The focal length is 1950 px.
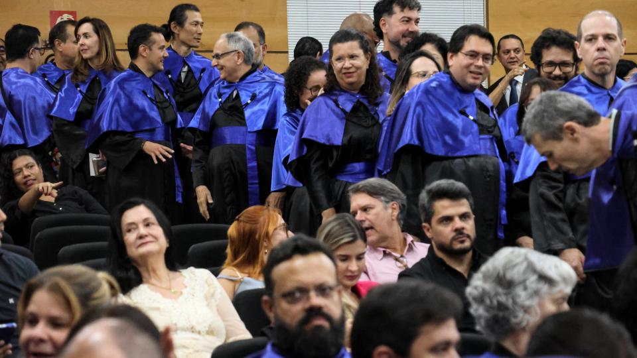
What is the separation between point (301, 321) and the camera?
5372mm

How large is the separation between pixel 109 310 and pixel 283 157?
6.92 m

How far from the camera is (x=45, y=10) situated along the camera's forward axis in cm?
1568

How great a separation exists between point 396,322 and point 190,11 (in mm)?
9747

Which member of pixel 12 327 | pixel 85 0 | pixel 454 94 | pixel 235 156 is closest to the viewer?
pixel 12 327

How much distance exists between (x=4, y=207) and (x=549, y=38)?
3353 millimetres

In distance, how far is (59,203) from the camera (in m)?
11.7

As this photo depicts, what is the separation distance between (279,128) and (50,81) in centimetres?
344

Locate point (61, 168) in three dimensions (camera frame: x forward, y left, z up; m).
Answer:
(13.66, 1.80, 0.07)

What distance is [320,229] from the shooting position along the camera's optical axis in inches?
304

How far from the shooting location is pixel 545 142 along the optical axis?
688 cm

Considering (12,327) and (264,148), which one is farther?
(264,148)

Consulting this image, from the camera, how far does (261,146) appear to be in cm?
1208

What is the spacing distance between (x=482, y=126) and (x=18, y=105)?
16.3 feet

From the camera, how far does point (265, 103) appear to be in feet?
39.5

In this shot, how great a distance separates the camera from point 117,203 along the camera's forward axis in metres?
12.3

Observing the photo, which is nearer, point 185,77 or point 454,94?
point 454,94

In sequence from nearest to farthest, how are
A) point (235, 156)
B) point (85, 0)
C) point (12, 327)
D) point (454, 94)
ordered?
point (12, 327) < point (454, 94) < point (235, 156) < point (85, 0)

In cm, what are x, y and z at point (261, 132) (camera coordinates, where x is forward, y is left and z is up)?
(1207, 36, 29)

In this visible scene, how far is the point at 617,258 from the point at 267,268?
213 cm

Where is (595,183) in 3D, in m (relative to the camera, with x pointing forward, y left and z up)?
(7.29, -1.03, -0.02)

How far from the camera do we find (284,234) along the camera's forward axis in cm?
833

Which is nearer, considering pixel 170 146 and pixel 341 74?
pixel 341 74
